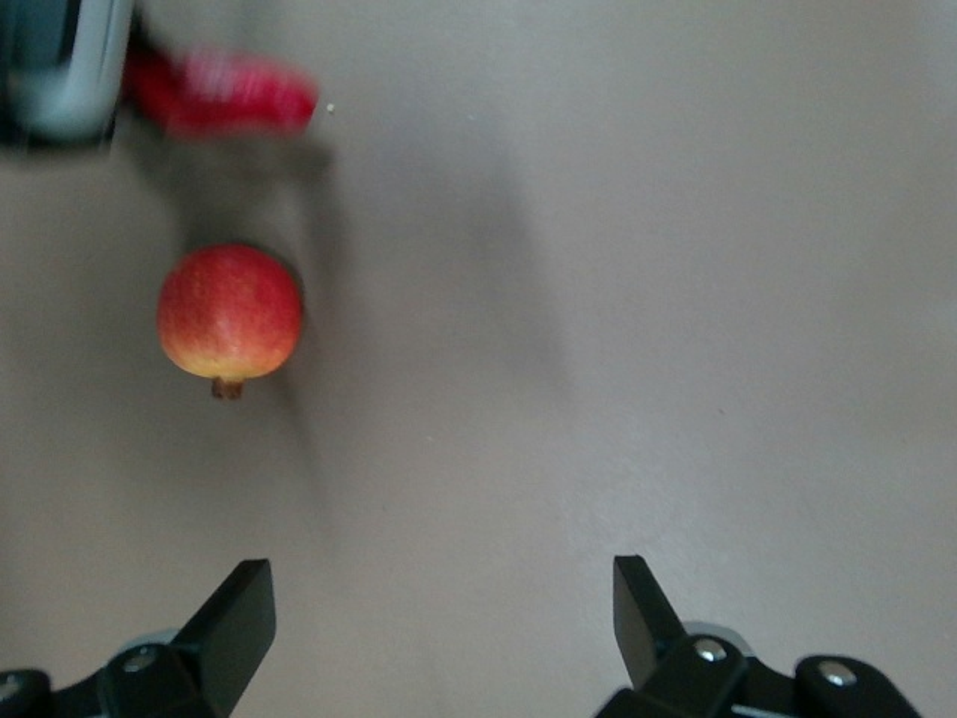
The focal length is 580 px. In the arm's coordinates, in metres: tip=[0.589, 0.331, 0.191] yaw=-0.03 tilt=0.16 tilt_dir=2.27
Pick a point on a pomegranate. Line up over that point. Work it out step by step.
Pomegranate: at (231, 302)
Spot straight below the gripper: (496, 461)
Error right in the image ≈ -0.133 m
Error up in the image ≈ 0.092 m
Image right, in the arm's axes = (cos(yaw), sin(yaw)) = (cos(-0.03), sin(-0.03)) = (1.000, -0.030)
Image up, in the arm's axes = (-sin(yaw), cos(yaw)) = (0.030, 1.000)
Move = error right × image right + error up × image up = -0.133 × (1.000, -0.030) + 0.092 × (0.030, 1.000) = (-0.130, 0.096) m
Goal = tip + move = (0.589, 0.331) + (-0.130, 0.096) = (0.459, 0.427) m
Distance to move = √((-0.130)² + 0.096²) = 0.162 m
Already lined up (within 0.02 m)? 0.162 ≥ 0.02, so no
